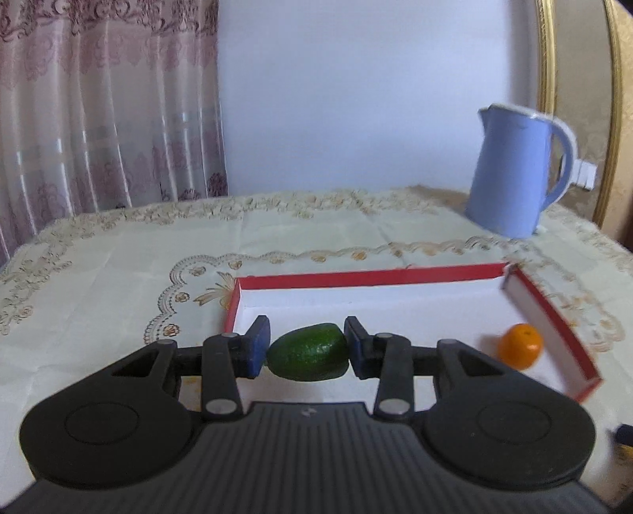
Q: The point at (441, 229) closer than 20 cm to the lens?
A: No
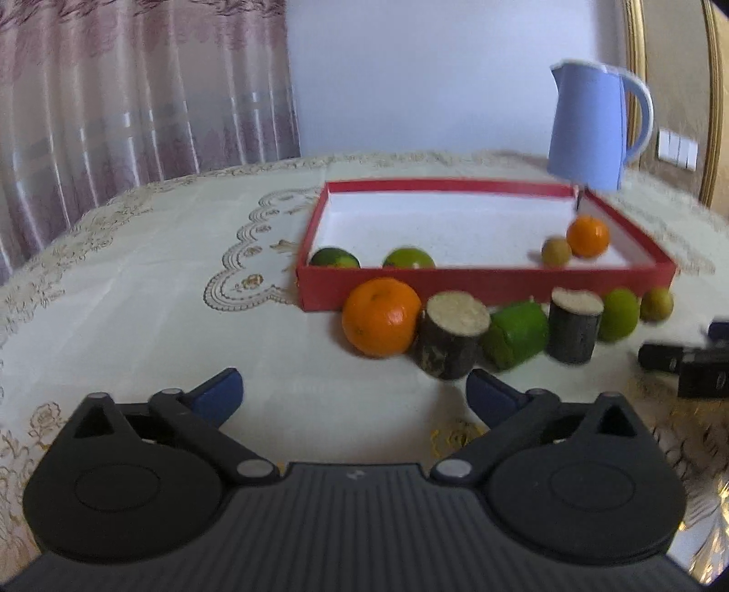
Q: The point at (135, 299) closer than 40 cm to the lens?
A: Yes
